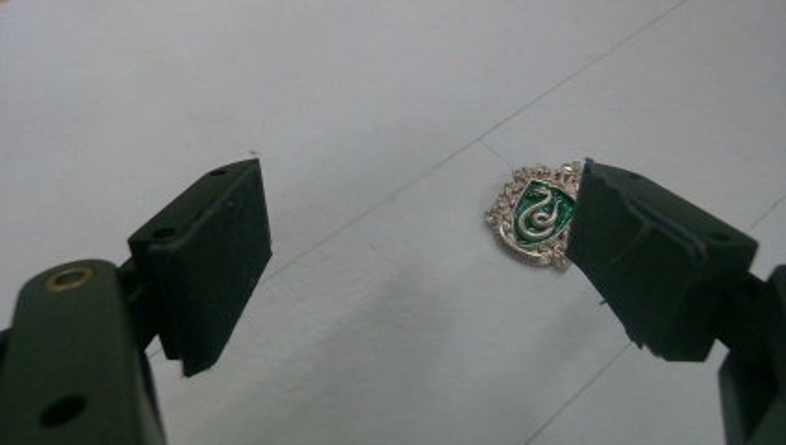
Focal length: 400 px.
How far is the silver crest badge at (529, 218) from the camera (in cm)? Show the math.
Actual size ≈ 3.5 cm
Endpoints: (524, 261), (537, 165)
Size in pixels = √((537 − 524)² + (261 − 165)²) = 97 px
Depth = focal length × actual size / size in pixels = 400 × 3.5 / 97 = 14.4 cm
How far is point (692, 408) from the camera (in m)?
0.12
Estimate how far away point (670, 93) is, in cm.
17.7
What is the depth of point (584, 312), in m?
0.13
